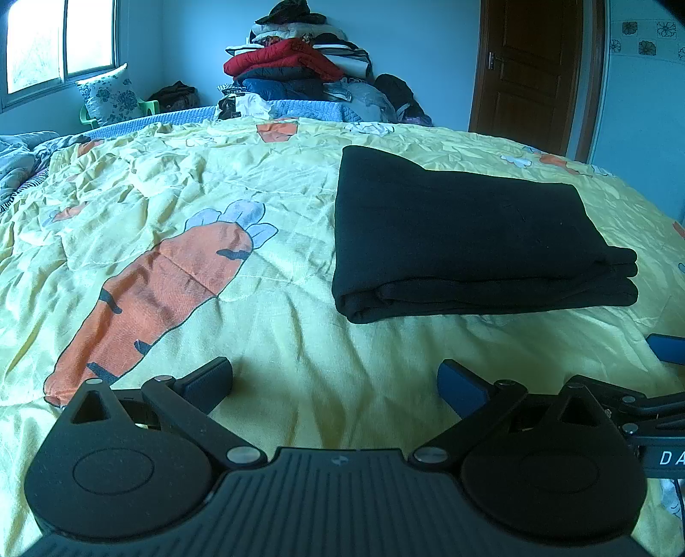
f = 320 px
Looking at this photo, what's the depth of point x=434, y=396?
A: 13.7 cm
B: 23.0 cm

A: 13.7 cm

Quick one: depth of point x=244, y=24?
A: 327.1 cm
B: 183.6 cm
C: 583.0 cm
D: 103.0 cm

B: 183.6 cm

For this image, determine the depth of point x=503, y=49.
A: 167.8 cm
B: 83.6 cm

A: 167.8 cm

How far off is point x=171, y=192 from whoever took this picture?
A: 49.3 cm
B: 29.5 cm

B: 29.5 cm

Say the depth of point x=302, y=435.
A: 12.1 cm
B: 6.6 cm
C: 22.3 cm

A: 12.1 cm

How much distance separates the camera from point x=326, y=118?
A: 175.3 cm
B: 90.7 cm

B: 90.7 cm

